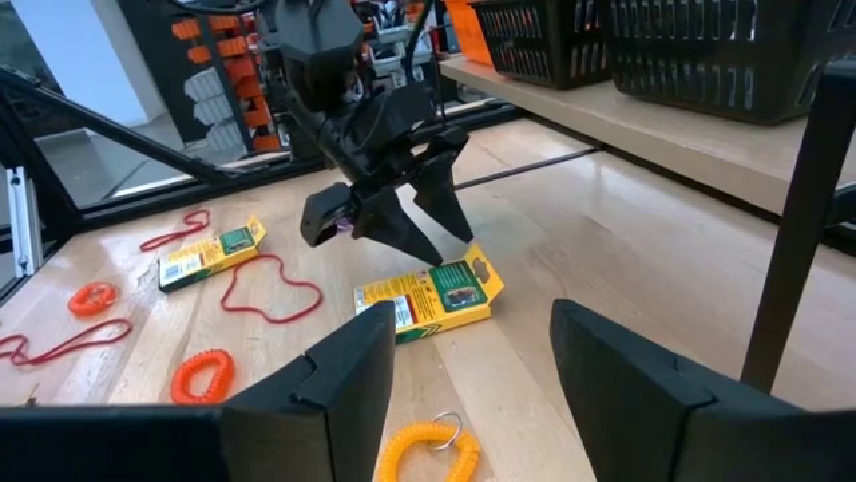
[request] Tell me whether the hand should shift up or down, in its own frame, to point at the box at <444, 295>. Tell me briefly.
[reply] Shift down.
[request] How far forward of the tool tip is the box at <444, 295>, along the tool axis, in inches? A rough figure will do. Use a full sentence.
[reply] Only counting the approach direction, the box at <444, 295> is forward of the fingertip plane by 8 inches.
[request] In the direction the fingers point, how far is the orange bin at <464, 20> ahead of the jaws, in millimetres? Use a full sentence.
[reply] The forward distance from the fingertips along the gripper's axis to the orange bin at <464, 20> is 338 millimetres.
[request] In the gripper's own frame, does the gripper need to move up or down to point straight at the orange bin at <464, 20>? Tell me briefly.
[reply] Go up.
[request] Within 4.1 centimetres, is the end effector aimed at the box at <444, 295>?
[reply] no
